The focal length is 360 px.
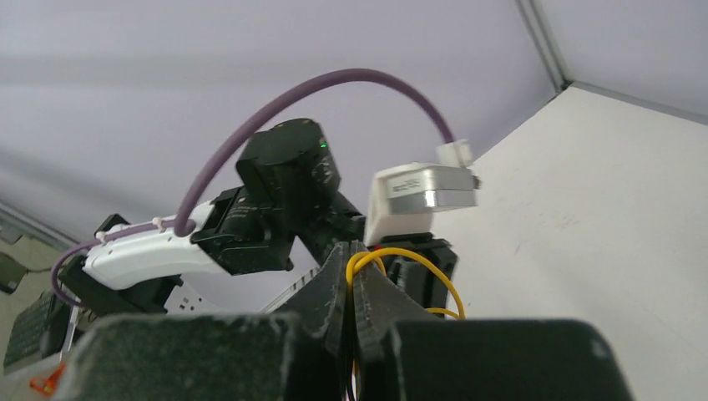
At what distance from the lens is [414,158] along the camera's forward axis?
83.3 centimetres

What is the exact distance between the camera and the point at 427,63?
733 mm

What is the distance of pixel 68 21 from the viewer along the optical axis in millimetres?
577

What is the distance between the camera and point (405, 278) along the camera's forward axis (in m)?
0.228

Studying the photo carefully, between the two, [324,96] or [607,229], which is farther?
[324,96]

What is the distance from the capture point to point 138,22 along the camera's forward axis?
23.50 inches

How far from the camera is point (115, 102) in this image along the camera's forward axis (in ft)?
2.119

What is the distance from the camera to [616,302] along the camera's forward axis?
453 mm

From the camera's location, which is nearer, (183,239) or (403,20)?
(183,239)

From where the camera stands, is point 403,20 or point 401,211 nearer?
point 401,211

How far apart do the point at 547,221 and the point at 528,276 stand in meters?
0.104

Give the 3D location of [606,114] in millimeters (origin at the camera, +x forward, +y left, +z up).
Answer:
(656, -463, 163)

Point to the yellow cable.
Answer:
[418, 259]

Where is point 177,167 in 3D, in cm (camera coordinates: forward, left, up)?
(72.6, 35.8, 7.3)

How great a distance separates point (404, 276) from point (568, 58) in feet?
2.430

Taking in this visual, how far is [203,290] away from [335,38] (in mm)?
681

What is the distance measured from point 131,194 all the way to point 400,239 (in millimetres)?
686

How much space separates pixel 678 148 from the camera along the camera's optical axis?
529mm
